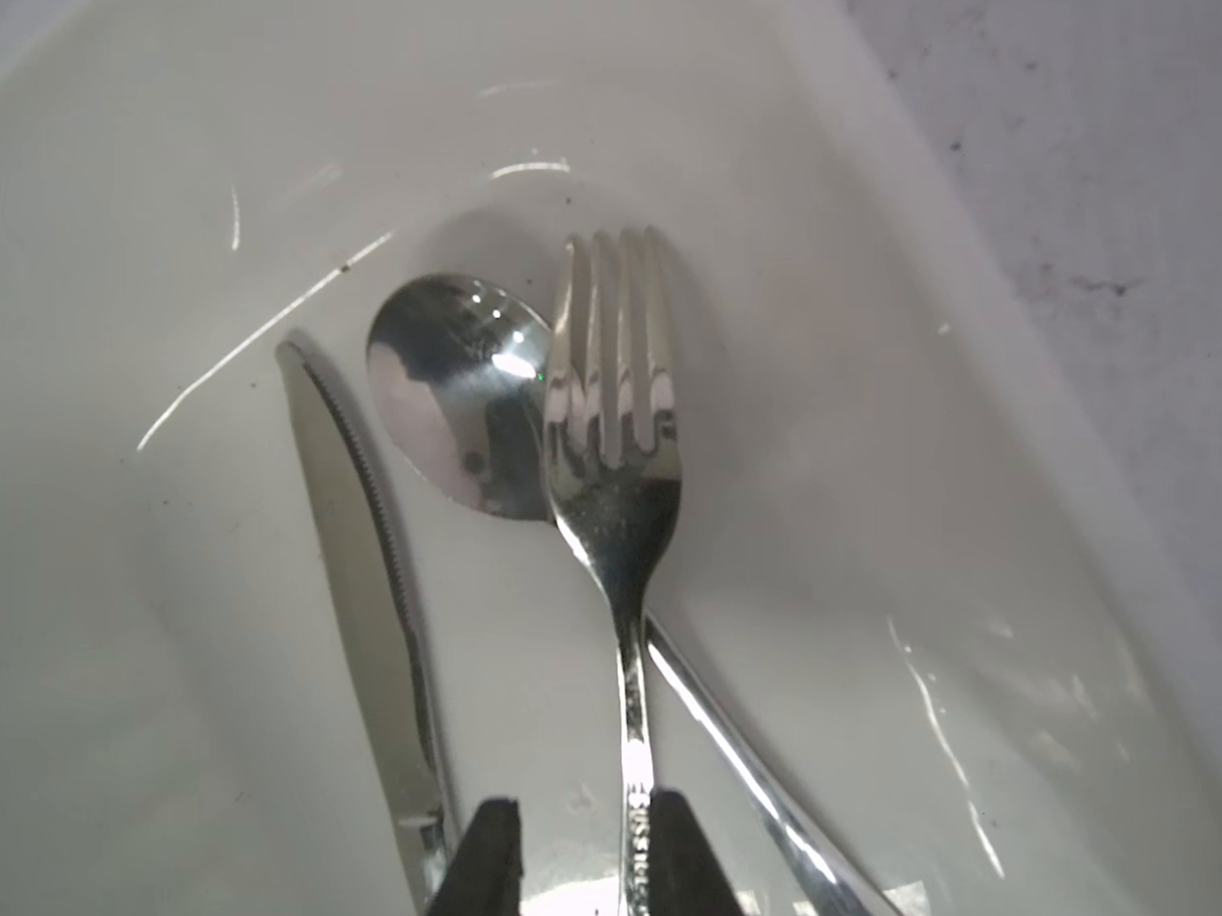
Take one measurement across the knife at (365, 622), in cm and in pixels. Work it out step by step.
Real size ~ 1.6 cm
Opposite edges: (339, 629), (411, 612)
Size in the image = sqrt((411 - 339)**2 + (629 - 612)**2) = 74 px
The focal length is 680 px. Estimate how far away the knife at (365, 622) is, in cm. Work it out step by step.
Distance from the camera = focal length * real size / size in the image = 680 * 1.6 / 74 = 14.7 cm
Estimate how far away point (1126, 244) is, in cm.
11.2
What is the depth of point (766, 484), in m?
0.12
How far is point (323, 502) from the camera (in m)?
0.14
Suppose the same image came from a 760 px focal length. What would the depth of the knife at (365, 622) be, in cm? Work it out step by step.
Distance from the camera = focal length * real size / size in the image = 760 * 1.6 / 74 = 16.4 cm
